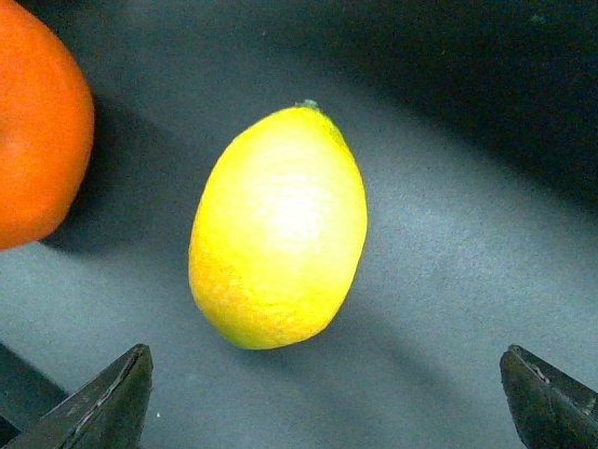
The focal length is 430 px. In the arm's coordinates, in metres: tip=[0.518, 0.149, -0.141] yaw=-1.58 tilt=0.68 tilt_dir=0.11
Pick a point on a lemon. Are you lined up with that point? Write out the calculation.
Lemon: pixel (278, 227)
Going straight down, the gripper lands at: (323, 349)
Offset right in the picture: about -0.013 m
Offset up in the picture: about 0.036 m
Picture right, in the arm's axes = (cos(yaw), sin(yaw)) = (cos(-1.58), sin(-1.58)) = (-0.009, -1.000)
Picture up, in the arm's axes = (-sin(yaw), cos(yaw)) = (1.000, -0.009)
Move = offset right * picture right + offset up * picture up = -0.013 * (-0.009, -1.000) + 0.036 * (1.000, -0.009) = (0.036, 0.013) m
Goal = tip + move = (0.518, 0.149) + (0.036, 0.013) = (0.554, 0.162) m
Length of the move = sqrt(0.036^2 + 0.013^2) = 0.038 m
Lined up (within 0.02 m)? 0.038 >= 0.02, so no
